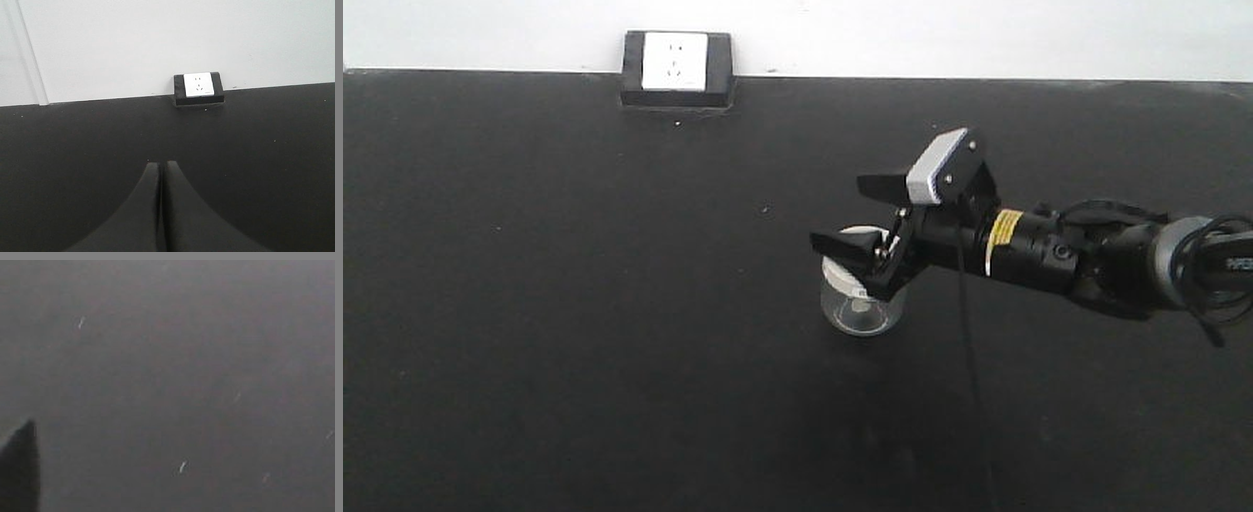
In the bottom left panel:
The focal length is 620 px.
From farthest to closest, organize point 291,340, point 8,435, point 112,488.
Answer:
point 291,340
point 112,488
point 8,435

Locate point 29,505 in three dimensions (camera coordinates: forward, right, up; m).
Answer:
(0.117, -0.024, -0.020)

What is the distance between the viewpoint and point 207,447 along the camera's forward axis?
0.951 feet

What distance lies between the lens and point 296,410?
30.6cm

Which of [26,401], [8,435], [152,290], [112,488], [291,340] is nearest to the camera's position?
[8,435]

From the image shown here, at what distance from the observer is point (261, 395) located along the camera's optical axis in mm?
314

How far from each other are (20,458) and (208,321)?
0.260m

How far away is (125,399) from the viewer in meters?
0.315

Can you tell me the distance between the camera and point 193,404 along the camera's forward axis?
1.019ft

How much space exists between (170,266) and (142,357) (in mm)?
96

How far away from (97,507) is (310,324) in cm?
16.7

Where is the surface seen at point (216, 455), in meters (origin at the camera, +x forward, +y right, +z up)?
(0.286, 0.022, -0.031)

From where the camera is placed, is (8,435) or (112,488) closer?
(8,435)

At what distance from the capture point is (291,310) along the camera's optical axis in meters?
0.369

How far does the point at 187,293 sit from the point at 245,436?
0.124m

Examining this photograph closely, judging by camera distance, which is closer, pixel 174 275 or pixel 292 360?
pixel 292 360

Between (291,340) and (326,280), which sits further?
(326,280)

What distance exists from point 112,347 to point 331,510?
5.82 inches

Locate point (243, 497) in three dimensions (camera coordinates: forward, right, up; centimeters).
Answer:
(26.9, 3.3, -4.7)

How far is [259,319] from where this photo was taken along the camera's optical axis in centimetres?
36.3

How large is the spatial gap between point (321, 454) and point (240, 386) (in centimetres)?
5.7

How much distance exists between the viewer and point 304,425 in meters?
0.298

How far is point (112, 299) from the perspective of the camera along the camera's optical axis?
14.97 inches
